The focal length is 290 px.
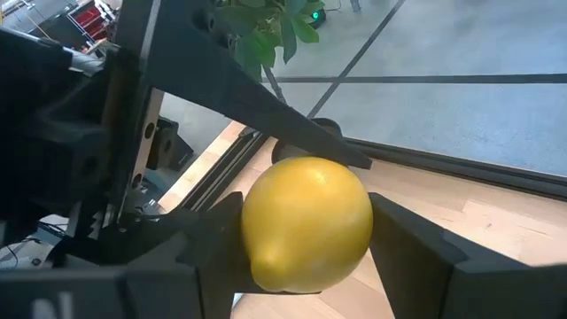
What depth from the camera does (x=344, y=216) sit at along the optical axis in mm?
86

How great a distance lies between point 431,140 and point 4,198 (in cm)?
174.4

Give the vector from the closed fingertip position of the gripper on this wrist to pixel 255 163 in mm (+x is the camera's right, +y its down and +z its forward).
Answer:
(-79, -9, 554)

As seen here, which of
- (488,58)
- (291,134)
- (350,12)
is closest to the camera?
(291,134)

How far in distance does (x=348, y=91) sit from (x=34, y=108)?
238.0cm

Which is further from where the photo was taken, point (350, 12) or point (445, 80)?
point (350, 12)

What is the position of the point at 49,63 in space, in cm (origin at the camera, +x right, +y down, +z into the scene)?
(-6.8, -2.8, 8.2)

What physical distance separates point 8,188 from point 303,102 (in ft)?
8.491

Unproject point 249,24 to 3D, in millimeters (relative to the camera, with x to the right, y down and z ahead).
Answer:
(-33, -125, 263)

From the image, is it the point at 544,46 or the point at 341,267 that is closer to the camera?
the point at 341,267

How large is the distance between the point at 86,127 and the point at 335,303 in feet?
1.205

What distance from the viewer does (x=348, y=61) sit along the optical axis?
267.8 centimetres

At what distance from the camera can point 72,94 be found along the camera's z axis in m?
0.087

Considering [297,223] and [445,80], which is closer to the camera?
[297,223]

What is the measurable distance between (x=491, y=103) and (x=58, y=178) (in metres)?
1.914

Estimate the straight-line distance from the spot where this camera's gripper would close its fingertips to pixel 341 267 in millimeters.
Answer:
27

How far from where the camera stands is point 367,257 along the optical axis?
39.1 centimetres

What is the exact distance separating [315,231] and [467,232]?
35.3 cm

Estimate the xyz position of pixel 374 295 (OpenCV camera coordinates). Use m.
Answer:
(0.111, 0.170, 0.355)

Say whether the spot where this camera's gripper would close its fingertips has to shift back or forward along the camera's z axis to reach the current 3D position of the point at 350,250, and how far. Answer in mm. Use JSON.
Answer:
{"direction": "back", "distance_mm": 23}

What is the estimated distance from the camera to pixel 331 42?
123.21 inches

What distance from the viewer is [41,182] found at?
87 millimetres

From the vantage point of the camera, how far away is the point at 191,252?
0.063 metres

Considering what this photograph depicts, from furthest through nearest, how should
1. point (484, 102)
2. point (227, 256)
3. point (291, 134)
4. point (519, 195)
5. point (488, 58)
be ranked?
point (488, 58)
point (484, 102)
point (519, 195)
point (291, 134)
point (227, 256)

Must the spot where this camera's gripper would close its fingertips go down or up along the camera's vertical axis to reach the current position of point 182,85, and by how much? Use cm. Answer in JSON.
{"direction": "up", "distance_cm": 4.1}

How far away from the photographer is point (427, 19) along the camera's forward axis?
2503 mm

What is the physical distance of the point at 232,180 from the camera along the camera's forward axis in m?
0.659
